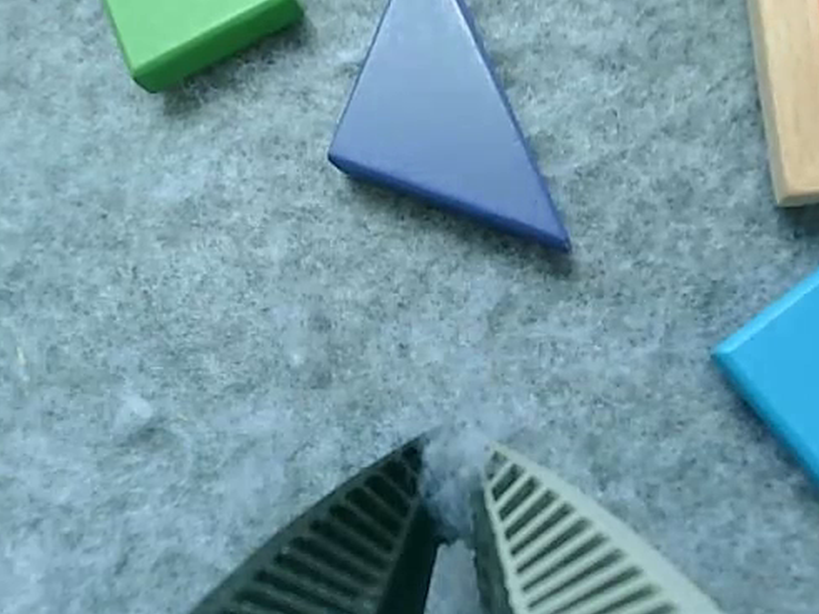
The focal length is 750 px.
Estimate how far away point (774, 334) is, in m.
0.118
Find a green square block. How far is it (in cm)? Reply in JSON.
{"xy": [192, 2], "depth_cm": 14.1}
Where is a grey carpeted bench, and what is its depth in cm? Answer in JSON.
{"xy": [152, 317], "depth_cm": 14.6}
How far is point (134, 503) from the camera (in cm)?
14.3
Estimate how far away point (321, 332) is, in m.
0.140
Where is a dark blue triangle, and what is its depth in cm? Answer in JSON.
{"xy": [436, 109], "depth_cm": 13.2}
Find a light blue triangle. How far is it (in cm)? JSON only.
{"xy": [818, 359], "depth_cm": 11.7}
